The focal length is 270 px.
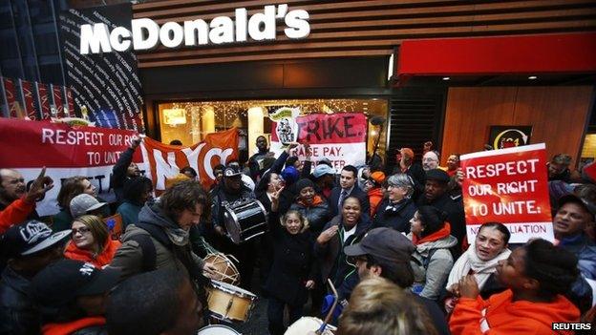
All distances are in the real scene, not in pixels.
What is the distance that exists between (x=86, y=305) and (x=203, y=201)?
1.08 meters

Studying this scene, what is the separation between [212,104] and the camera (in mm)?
9039

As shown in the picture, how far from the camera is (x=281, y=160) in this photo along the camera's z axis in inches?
187

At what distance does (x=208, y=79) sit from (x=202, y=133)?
263cm

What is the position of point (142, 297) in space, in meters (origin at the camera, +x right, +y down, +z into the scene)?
(-0.68, 0.56, 1.19)

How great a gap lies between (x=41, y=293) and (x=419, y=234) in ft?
9.00

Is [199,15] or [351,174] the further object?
[199,15]

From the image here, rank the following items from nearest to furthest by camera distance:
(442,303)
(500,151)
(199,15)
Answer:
(442,303) < (500,151) < (199,15)

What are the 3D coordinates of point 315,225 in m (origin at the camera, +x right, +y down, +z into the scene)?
(0.25, 0.81, 3.80)

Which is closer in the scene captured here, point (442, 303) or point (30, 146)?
point (442, 303)

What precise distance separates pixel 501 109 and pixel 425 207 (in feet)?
19.3

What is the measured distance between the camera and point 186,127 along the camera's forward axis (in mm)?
9977

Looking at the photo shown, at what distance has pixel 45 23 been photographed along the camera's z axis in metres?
10.1

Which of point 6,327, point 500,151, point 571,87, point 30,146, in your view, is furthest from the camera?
point 571,87

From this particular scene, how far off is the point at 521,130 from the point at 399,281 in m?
7.15

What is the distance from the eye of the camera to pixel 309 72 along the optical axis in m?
7.61

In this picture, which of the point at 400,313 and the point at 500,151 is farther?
the point at 500,151

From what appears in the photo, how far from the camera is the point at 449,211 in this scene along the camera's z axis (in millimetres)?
3381

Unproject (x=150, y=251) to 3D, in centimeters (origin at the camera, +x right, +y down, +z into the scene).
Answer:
(-108, 61, 200)

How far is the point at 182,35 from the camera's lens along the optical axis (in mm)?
7840

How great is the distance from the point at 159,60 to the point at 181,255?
308 inches

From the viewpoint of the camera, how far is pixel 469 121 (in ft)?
22.7

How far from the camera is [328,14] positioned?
7.23 metres
